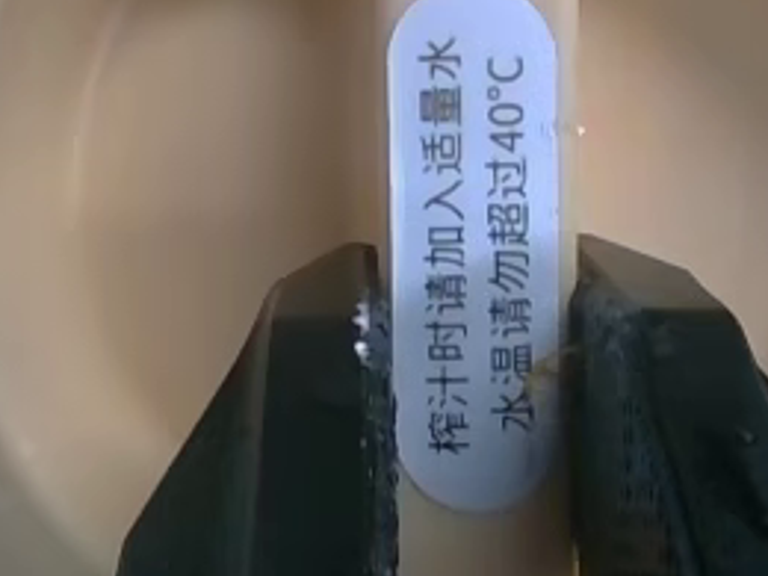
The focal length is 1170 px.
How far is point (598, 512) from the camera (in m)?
0.086
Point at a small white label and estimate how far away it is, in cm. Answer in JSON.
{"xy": [471, 51], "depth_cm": 9.3}
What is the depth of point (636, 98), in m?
0.117
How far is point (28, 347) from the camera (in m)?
0.103
